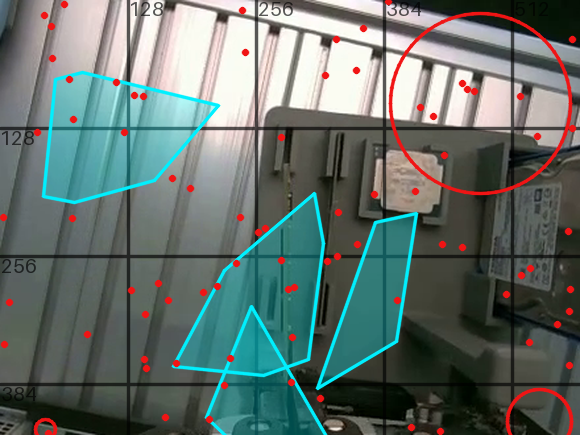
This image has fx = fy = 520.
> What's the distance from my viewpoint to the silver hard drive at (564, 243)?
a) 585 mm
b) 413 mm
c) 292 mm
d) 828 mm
c)
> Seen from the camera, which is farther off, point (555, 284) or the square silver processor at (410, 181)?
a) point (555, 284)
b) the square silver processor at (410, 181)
b)
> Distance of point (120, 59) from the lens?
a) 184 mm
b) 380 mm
b)
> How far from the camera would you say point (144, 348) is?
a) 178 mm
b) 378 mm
b)
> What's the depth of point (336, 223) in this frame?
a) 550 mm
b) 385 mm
b)
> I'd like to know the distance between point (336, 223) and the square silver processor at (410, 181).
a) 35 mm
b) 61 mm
b)
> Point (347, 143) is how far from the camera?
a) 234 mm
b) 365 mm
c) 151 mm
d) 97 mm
b)
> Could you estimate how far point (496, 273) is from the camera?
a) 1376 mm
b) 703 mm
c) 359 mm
c)
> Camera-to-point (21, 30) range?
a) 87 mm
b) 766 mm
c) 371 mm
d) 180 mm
c)
